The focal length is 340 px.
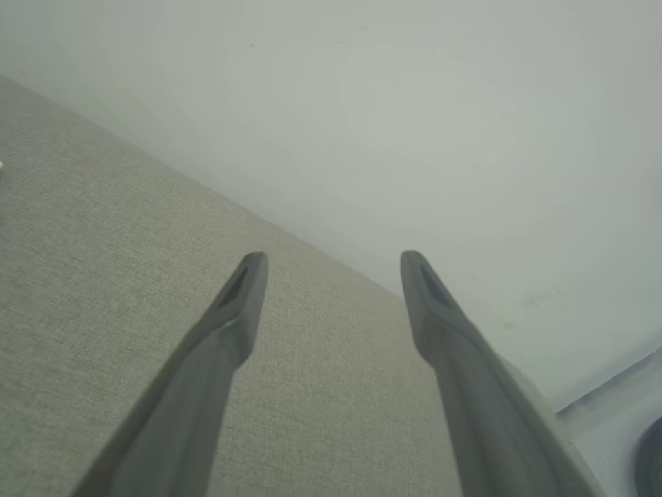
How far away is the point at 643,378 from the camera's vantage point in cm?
98.5

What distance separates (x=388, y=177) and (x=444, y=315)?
1.907ft

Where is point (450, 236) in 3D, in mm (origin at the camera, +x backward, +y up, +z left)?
(-709, 26, -254)

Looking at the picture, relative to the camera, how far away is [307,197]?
2.111 feet

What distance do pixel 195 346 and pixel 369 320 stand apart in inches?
14.54

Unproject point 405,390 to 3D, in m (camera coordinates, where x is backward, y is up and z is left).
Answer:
(-0.366, -0.153, -0.080)

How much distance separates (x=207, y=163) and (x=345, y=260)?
328mm

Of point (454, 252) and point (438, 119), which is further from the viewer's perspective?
point (454, 252)

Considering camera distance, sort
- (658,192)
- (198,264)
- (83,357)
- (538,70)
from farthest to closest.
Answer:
(658,192)
(538,70)
(198,264)
(83,357)

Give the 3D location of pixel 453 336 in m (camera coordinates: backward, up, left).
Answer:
(-0.071, -0.019, -0.026)

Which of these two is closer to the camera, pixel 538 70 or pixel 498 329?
pixel 538 70

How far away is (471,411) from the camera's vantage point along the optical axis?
6.0 centimetres

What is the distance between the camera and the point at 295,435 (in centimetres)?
25.0

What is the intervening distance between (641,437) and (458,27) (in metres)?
1.26

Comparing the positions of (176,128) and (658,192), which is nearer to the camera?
(176,128)

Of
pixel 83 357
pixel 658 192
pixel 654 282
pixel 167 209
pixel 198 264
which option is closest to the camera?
pixel 83 357

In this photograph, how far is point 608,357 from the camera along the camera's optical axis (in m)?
0.97

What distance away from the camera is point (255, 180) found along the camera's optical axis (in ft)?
2.03

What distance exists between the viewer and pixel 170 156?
587 millimetres

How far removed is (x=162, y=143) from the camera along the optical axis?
575 mm

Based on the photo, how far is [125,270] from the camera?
0.27 metres

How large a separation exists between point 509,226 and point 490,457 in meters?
0.74

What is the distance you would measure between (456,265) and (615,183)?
36.5 cm
